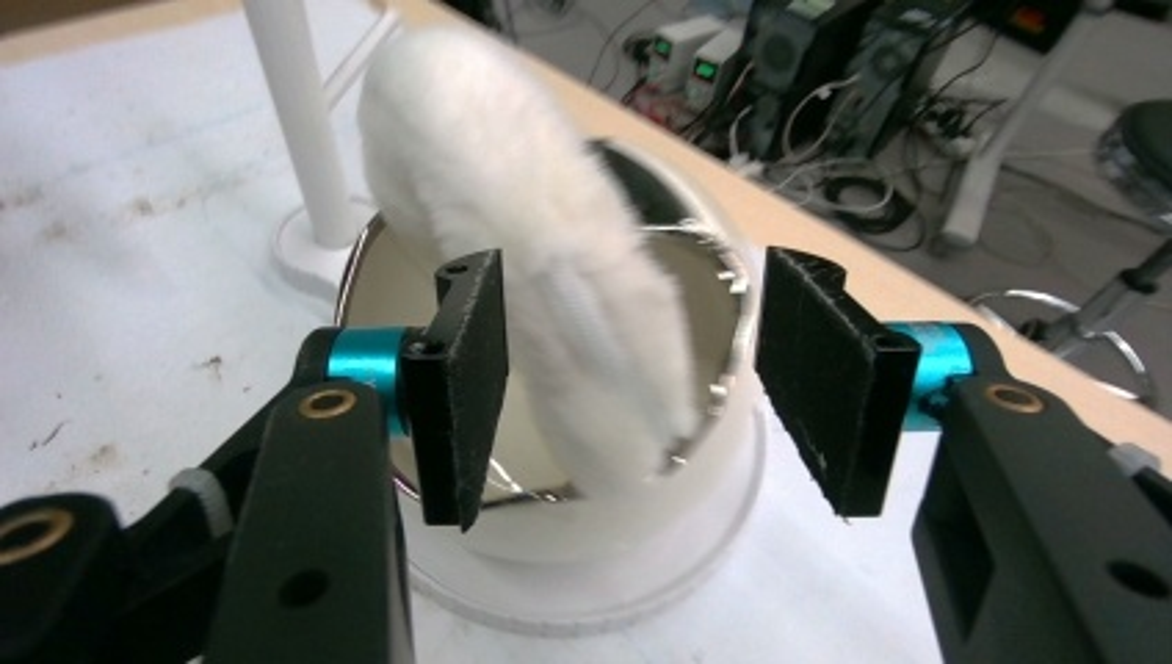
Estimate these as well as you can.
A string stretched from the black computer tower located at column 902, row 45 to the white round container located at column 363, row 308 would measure 1535 mm.
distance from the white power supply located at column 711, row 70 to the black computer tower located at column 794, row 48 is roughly 270 mm
